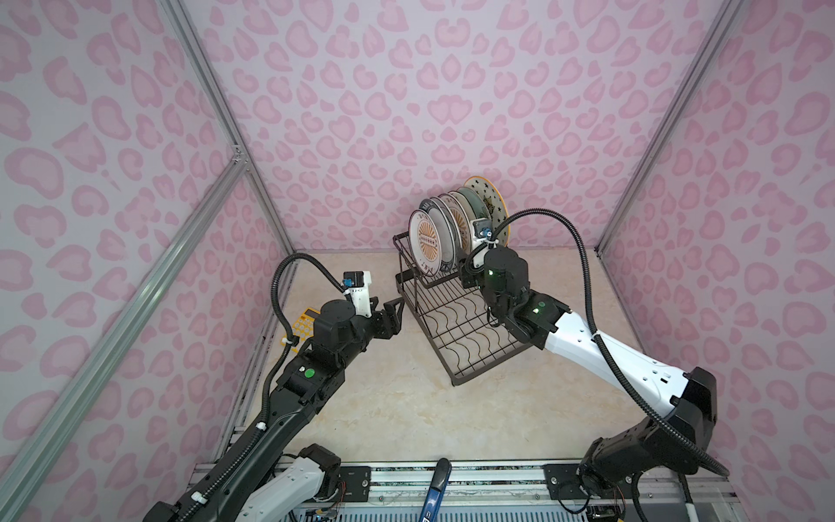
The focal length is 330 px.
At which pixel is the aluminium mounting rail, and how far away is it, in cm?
(475, 490), 74.3 cm
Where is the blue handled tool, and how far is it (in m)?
(443, 469), 0.718 m
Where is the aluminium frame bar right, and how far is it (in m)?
(721, 26), 0.719 m
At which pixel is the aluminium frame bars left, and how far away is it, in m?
(103, 356), 0.532 m
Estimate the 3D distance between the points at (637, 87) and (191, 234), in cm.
114.5
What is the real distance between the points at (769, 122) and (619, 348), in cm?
62.0
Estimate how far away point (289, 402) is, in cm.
48.7
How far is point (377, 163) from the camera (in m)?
1.003
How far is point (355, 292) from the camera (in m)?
0.618
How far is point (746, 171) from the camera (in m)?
0.708
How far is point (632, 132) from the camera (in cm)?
92.7
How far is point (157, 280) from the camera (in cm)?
63.5
